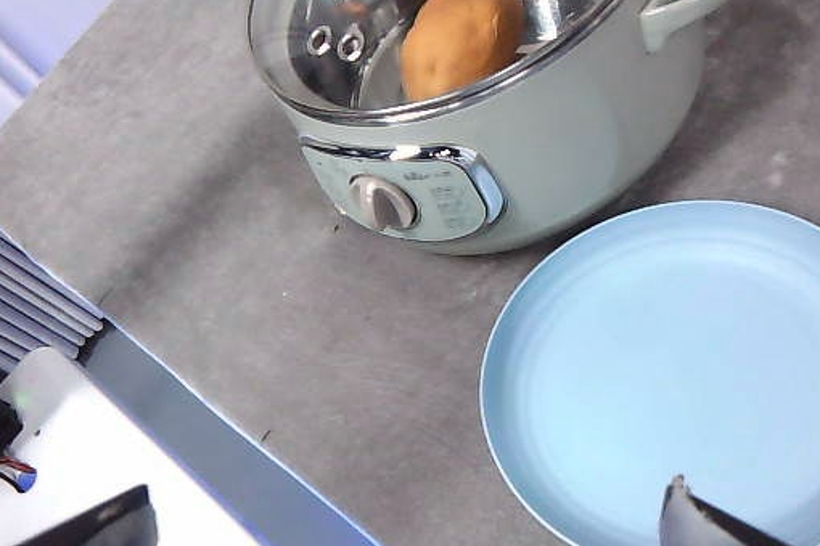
**In image terms, is the plate located at <703, 366> left of the end effector?**
No.

**How much lateral travel brings the tool tip in line with the potato located at <460, 37>, in meters?**
0.028 m to the right.

**Up or down, in the image from the gripper's camera, to point the fingers at the potato located at <460, 37>?**
Up.

**Estimate the distance from the camera to the potato located at <460, 37>. In meters, please.**
0.406 m.

**distance from camera to the plate located at <703, 366>, in meters?**
0.372 m.

